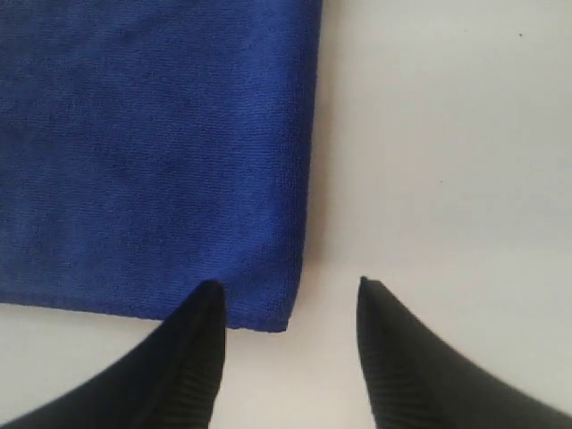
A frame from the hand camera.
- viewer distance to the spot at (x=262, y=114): 17.3 cm
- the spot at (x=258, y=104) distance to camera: 17.4 cm
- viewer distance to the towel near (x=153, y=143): 18.4 cm
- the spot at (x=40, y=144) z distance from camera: 18.7 cm
